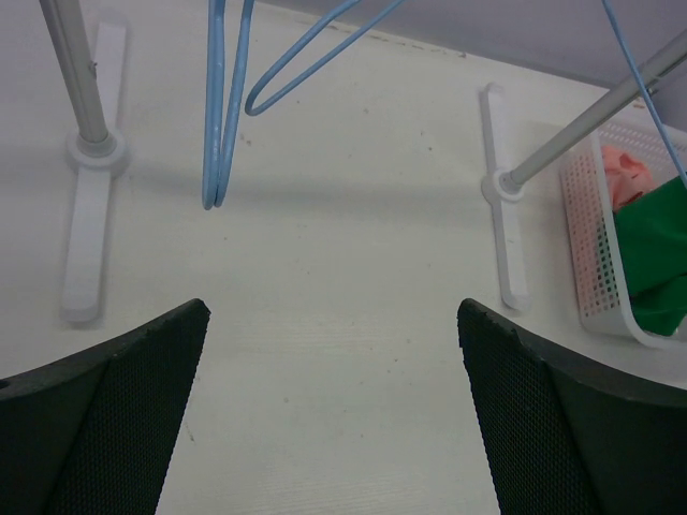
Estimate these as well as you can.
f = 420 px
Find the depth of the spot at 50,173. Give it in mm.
439 mm

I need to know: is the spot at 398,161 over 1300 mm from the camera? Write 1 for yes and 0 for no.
0

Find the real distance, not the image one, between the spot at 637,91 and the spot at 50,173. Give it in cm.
61.0 cm

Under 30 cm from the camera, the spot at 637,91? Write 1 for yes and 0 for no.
0

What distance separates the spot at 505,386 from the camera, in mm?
111 mm

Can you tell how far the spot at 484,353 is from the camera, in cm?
12.5 cm

